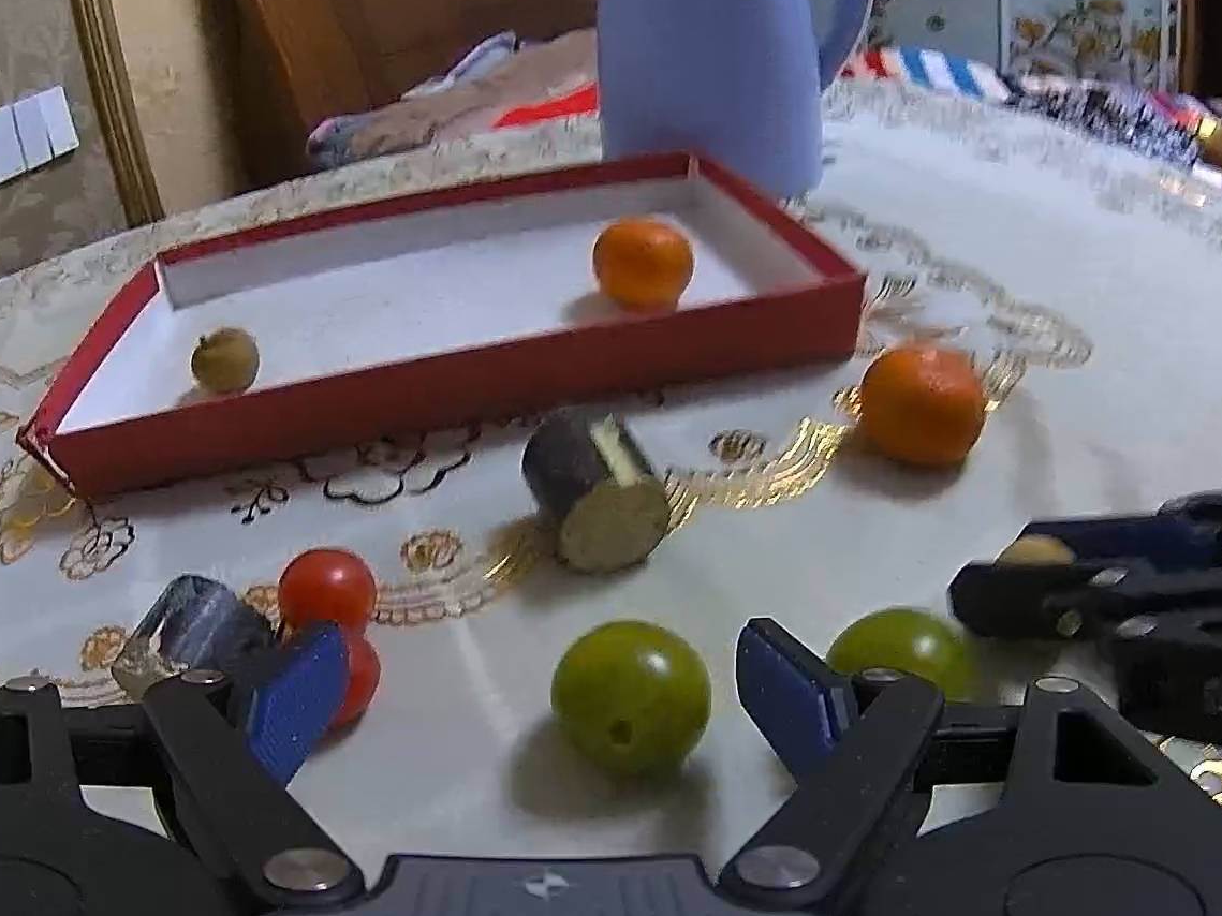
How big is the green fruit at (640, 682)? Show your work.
Actual size ≈ 3.2 cm
Edge pixels: (590, 759), (674, 633)
Size in the image = √((674 - 590)² + (759 - 633)²) = 151 px
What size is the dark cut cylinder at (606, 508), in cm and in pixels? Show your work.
Actual size ≈ 4.8 cm
Edge pixels: (564, 409), (630, 565)
Size in the image = √((630 - 564)² + (565 - 409)²) = 169 px
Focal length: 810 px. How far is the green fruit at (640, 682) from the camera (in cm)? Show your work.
Distance from the camera = focal length · actual size / size in the image = 810 · 3.2 / 151 = 17.2 cm
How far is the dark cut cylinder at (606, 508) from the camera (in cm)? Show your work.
Distance from the camera = focal length · actual size / size in the image = 810 · 4.8 / 169 = 23.0 cm
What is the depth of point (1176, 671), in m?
0.103
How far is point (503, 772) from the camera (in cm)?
17.4
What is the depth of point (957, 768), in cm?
8.5
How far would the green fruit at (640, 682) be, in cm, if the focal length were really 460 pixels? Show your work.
Distance from the camera = focal length · actual size / size in the image = 460 · 3.2 / 151 = 9.7 cm
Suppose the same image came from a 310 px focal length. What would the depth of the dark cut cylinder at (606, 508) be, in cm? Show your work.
Distance from the camera = focal length · actual size / size in the image = 310 · 4.8 / 169 = 8.8 cm
